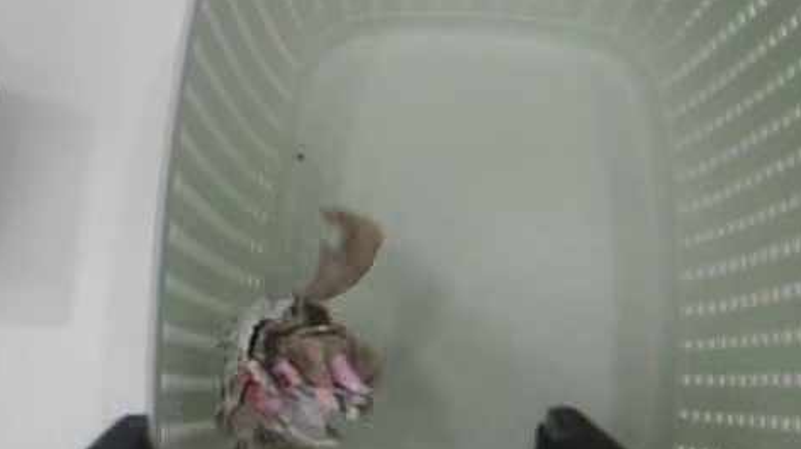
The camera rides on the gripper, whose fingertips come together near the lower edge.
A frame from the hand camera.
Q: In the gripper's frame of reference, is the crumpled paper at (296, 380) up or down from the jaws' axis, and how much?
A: 5.3 cm down
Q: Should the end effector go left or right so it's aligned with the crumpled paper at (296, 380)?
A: left
